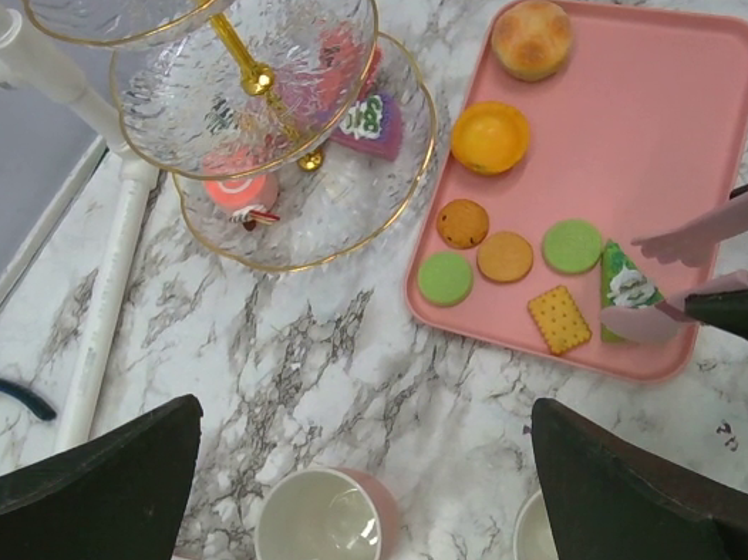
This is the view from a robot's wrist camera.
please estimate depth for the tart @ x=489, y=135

44.9 cm

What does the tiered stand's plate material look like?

Clear textured glass or plastic

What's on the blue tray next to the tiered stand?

The tray is pink, not blue, and it holds toy pastries, biscuits and a cake wedge.

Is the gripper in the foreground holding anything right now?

No, nothing between its jaws

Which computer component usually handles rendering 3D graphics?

The GPU

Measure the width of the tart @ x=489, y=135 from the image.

6.2 cm

